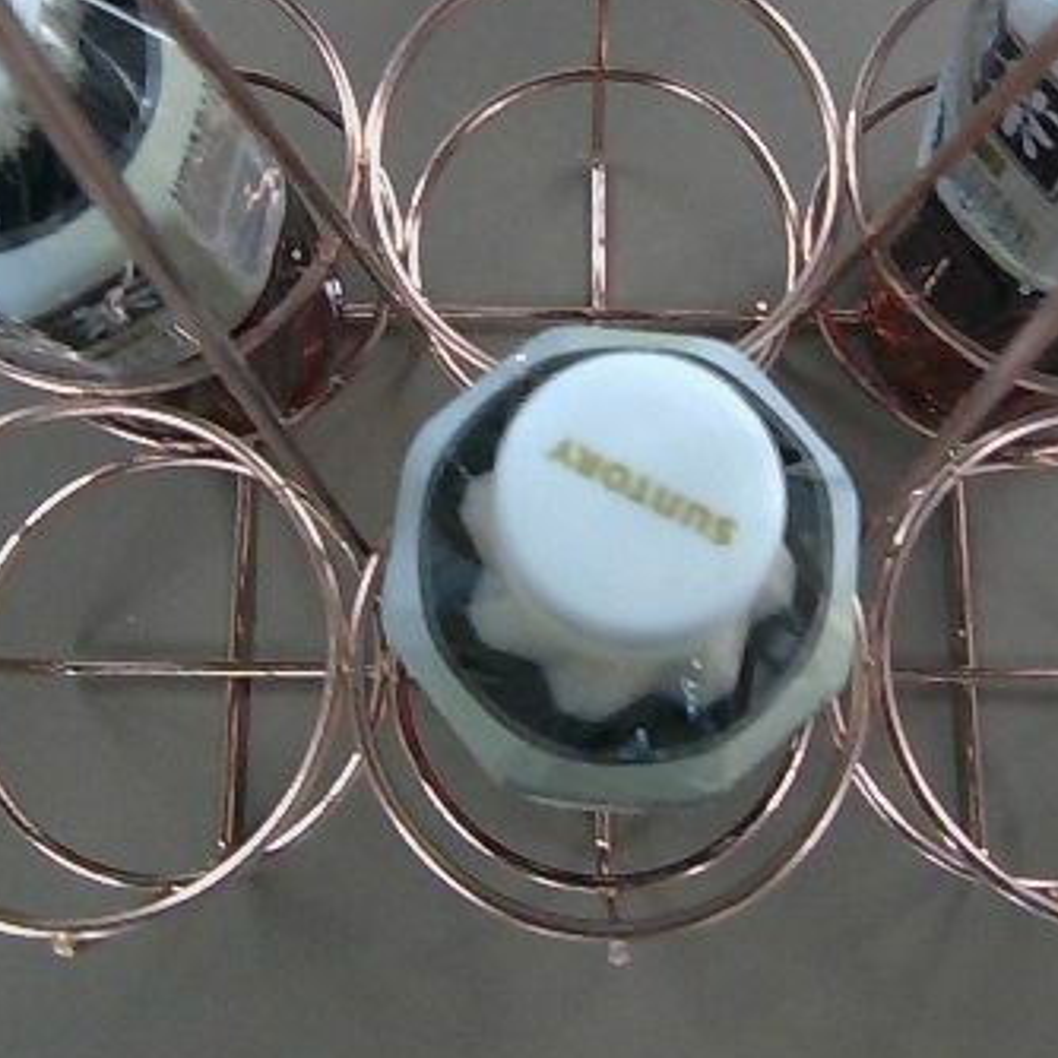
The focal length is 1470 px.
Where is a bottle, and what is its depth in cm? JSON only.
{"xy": [622, 571], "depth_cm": 15.6}
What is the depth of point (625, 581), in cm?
15.6
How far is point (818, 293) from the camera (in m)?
0.341
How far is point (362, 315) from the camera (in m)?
0.370
